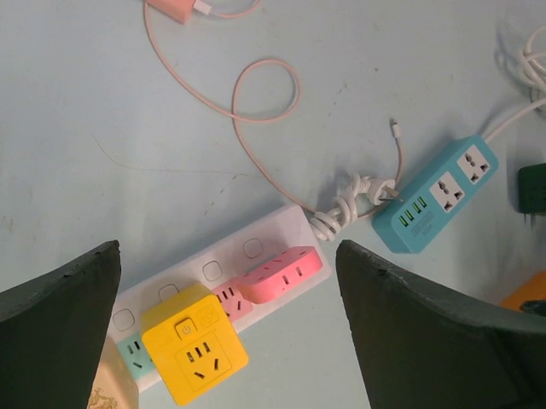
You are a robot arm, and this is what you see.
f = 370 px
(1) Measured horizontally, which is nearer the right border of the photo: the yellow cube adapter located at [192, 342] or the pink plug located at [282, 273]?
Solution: The pink plug.
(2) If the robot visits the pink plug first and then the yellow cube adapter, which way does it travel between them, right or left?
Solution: Left.
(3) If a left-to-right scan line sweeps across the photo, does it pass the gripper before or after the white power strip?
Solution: Before.
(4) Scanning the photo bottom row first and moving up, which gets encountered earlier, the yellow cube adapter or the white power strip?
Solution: The yellow cube adapter.
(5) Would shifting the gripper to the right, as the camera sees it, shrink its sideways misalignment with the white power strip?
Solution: Yes.
